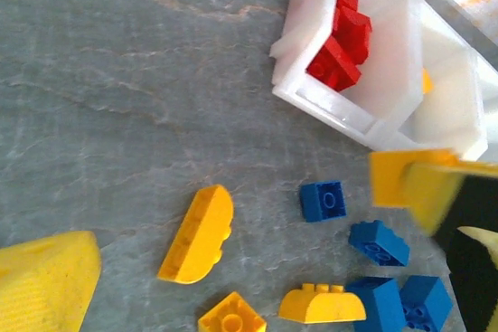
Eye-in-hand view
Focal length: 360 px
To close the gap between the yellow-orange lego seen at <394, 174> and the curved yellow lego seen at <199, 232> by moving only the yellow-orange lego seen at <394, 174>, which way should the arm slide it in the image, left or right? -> left
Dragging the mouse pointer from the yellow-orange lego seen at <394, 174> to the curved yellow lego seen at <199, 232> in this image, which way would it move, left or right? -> left
